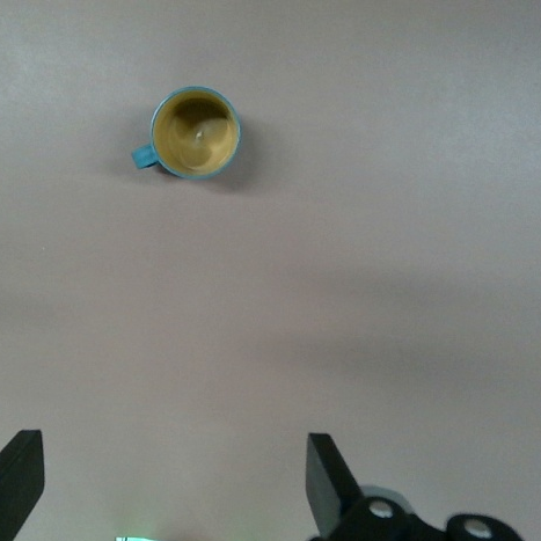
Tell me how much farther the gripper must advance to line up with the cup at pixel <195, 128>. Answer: 353 millimeters more.
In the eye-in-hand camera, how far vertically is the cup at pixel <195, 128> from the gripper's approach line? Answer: Around 187 millimeters up, I think.
